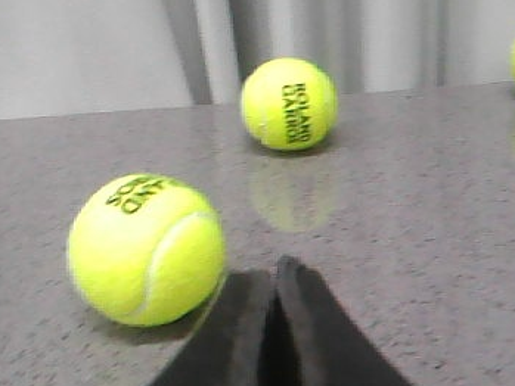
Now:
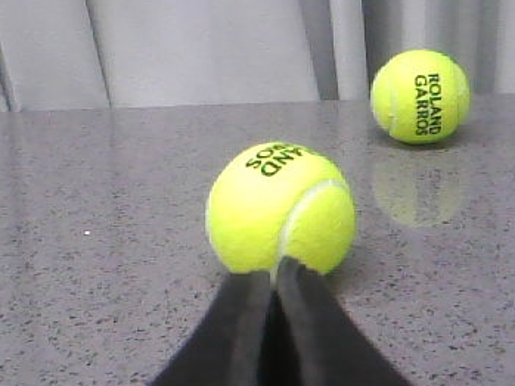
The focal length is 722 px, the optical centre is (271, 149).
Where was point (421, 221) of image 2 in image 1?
[294, 236]
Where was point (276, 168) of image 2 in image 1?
[137, 205]
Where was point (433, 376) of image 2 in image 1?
out of view
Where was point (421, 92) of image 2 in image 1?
[288, 101]
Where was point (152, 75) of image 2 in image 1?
[14, 85]
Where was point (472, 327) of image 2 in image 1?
hidden
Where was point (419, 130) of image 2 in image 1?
[290, 138]
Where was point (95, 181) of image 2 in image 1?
out of view
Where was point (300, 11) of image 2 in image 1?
[168, 15]
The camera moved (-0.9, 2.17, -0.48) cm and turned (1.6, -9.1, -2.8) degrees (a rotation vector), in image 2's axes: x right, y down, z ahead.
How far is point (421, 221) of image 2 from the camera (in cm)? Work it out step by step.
In image 1: (294, 236)
Lens distortion: small
Corrected for the turn = (294, 236) rotated by (-1.6, 9.1, 2.8) degrees = (406, 262)
Disparity in y = 262 − 221 = 41 px
Pixels from centre = 262 − 149 = 113 px
Depth = (focal length × move down − pixels from centre × move ahead) / disparity = (722 × 2.17 − 113 × (-0.48)) / 41 = (1566.74 − (-54.24)) / 41 = 1620.98 / 41 = 39.5 cm
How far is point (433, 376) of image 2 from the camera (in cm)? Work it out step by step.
In image 1: out of view, so can't triangulate
Depth by eye ≈ 27.1 cm
